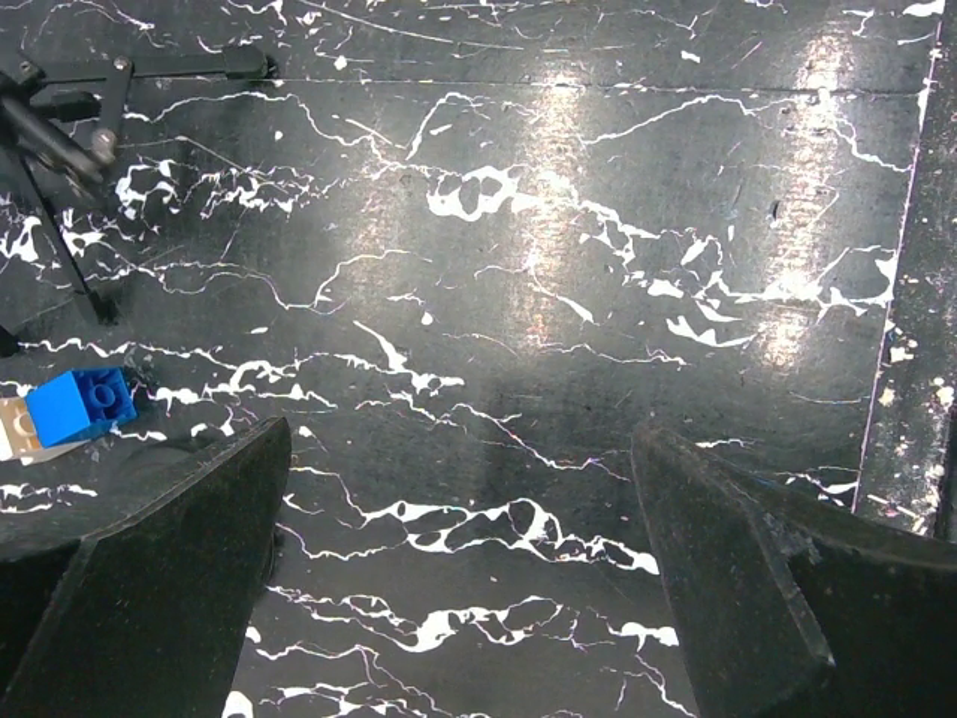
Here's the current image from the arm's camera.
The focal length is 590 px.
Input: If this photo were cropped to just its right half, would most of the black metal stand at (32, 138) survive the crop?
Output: No.
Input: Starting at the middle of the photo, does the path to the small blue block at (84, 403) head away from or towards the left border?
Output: Towards.
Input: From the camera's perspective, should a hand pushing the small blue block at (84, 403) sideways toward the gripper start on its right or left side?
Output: Left.
